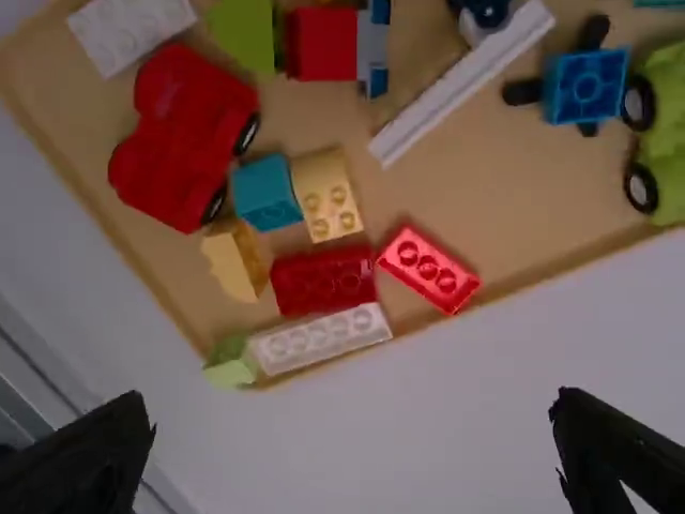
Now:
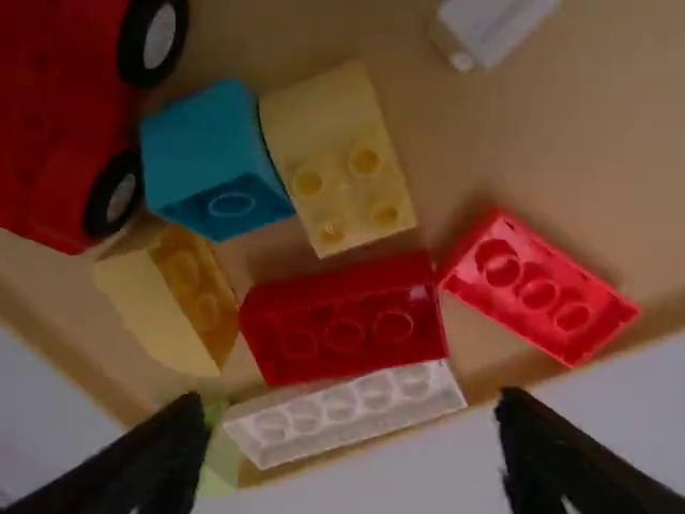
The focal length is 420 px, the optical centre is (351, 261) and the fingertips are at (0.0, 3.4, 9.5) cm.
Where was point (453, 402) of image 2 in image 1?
[384, 334]
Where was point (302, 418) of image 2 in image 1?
[296, 342]
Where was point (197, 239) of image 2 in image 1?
[250, 231]
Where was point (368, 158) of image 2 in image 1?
[340, 195]
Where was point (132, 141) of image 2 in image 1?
[225, 181]
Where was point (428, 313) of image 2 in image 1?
[368, 276]
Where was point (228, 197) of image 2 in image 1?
[272, 209]
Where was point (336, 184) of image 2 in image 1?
[325, 206]
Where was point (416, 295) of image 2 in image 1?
[362, 265]
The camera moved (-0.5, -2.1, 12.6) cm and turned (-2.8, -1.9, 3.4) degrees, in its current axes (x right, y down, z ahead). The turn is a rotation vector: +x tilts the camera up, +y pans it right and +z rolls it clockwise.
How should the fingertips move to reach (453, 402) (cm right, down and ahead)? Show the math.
Same point in image 1: (384, 334)
Lens distortion: small
Without the rotation = (384, 334) rotated by (2.8, 1.9, -3.4) degrees = (401, 311)
Shift in y = 311 - 402 = -91 px
Pixels from centre = 311 - 261 = 50 px
Depth = (focal length * move down - pixels from centre * move ahead) / shift = (420 * (-2.1) - 50 * 12.6) / (-91) = (-882 - 630) / (-91) = -1512 / (-91) = 16.6 cm
Right of the camera = (x - centre x) * depth / focal length = (453 - 351) * 16.6 / 420 = 4.0 cm
Down from the camera = (y - centre y) * depth / focal length = (402 - 261) * 16.6 / 420 = 5.6 cm
From the fingertips = (right, down, depth) - fingertips = (4.0, 5.6, 16.6) - (0.0, 3.4, 9.5) = (4.0, 2.2, 7.1) cm
Is that point where the fingertips would close? no
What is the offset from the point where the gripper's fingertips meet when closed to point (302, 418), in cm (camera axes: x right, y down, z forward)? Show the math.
Same point in image 1: (296, 342)
Lens distortion: small
Without the rotation = (296, 342) rotated by (2.8, 1.9, -3.4) degrees = (315, 323)
Shift in y = 323 - 418 = -95 px
Pixels from centre = 323 - 261 = 62 px
Depth = (focal length * move down - pixels from centre * move ahead) / shift = (420 * (-2.1) - 62 * 12.6) / (-95) = (-882 - 781.2) / (-95) = -1663.2 / (-95) = 17.5 cm
Right of the camera = (x - centre x) * depth / focal length = (302 - 351) * 17.5 / 420 = -2.0 cm
Down from the camera = (y - centre y) * depth / focal length = (418 - 261) * 17.5 / 420 = 6.5 cm
From the fingertips = (right, down, depth) - fingertips = (-2.0, 6.5, 17.5) - (0.0, 3.4, 9.5) = (-2.0, 3.1, 8.0) cm
Is that point where the fingertips would close? no
